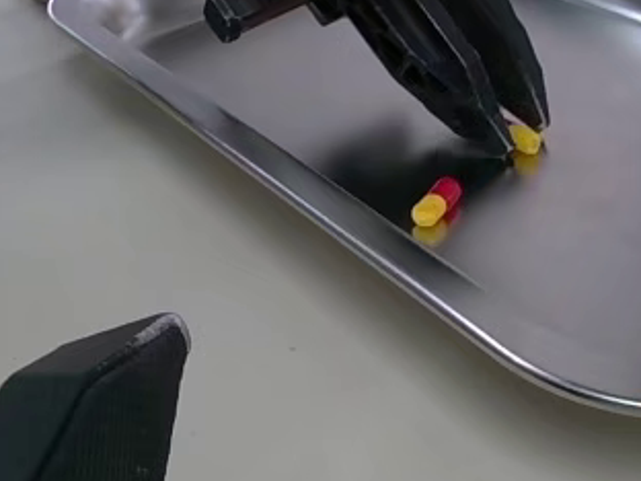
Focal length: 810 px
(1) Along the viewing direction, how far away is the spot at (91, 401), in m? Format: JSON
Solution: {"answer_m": 0.075}
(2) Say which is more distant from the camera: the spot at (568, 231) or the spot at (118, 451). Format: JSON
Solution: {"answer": "spot at (568, 231)"}
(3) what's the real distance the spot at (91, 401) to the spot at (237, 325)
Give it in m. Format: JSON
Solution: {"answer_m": 0.121}
